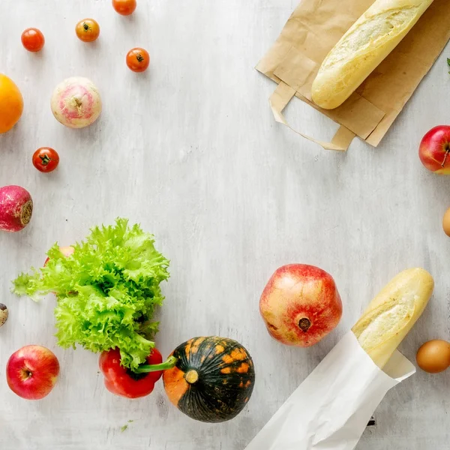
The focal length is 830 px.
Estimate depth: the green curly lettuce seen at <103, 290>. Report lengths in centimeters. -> Roughly 104.5 centimeters from the viewpoint.
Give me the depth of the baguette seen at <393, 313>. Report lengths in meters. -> Maybe 1.102 meters.
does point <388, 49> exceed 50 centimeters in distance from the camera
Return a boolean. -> True
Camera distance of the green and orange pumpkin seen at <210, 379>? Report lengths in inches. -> 40.8 inches from the camera.
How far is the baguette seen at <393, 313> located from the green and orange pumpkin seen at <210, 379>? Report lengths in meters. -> They're about 0.262 meters apart.
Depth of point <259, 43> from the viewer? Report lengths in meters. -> About 1.168 meters from the camera.
